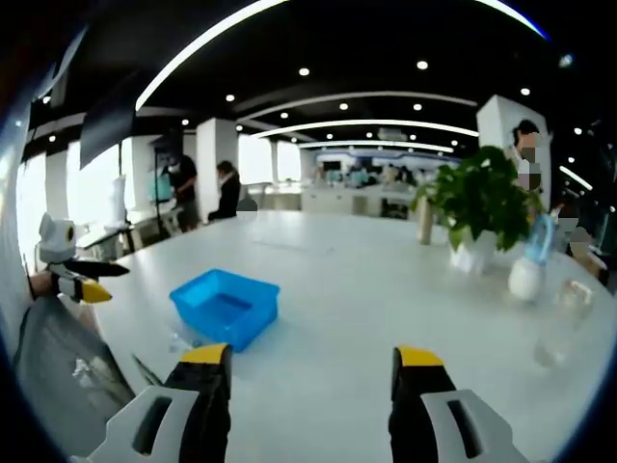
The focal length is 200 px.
Judging by depth only, is the spot at [166, 114] nearer to the viewer than the spot at [288, 245]? Return JSON. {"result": false}
Judging by depth only, is the spot at [288, 358] nearer to the viewer than the spot at [154, 141]? Return JSON. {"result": true}
Judging by depth only, is the spot at [266, 239] nearer to the viewer than the spot at [269, 122]? Return JSON. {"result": true}
